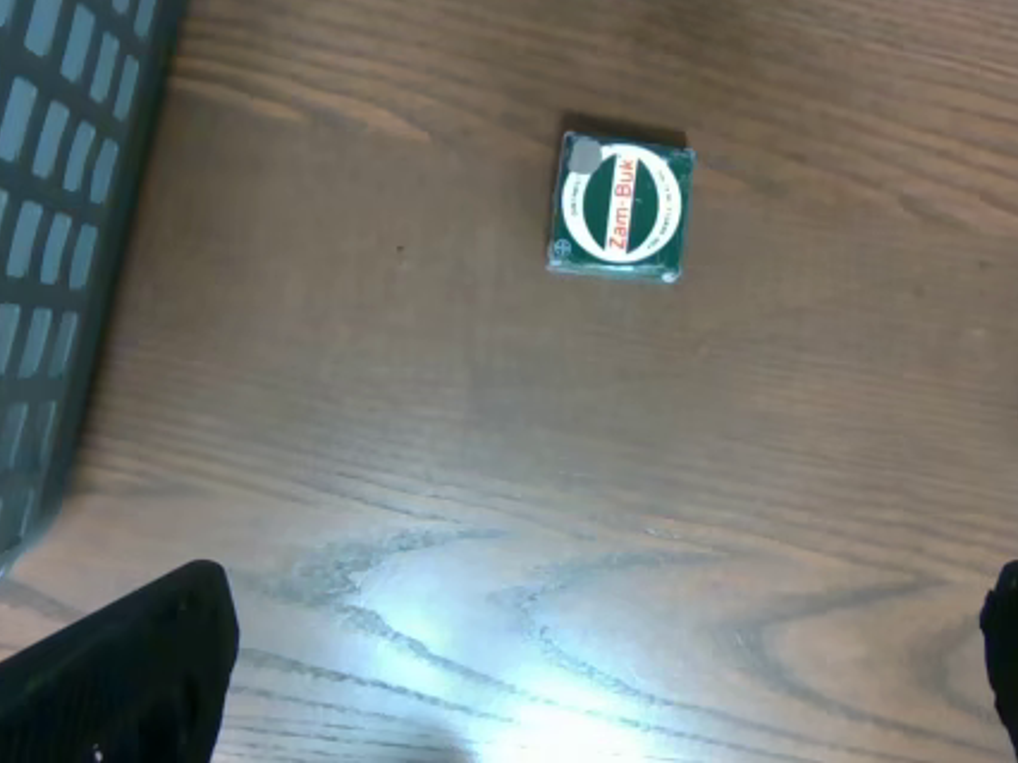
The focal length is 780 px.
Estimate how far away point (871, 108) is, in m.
0.40
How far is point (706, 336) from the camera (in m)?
0.39
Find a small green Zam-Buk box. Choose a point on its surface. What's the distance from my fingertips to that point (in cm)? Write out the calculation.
Where the fingertips would meet: pixel (596, 609), depth ≈ 9.5 cm
Small green Zam-Buk box: pixel (627, 178), depth ≈ 36.3 cm
Ahead = object depth - fingertip depth = 36.3 - 9.5 = 26.8 cm
Right of the fingertips ≈ 1.2 cm
Down from the fingertips ≈ -10.7 cm
Distance = √(ahead² + right² + down²) = √(26.8² + 1.2² + (-10.7)²) = 28.9 cm
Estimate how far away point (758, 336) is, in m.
0.39
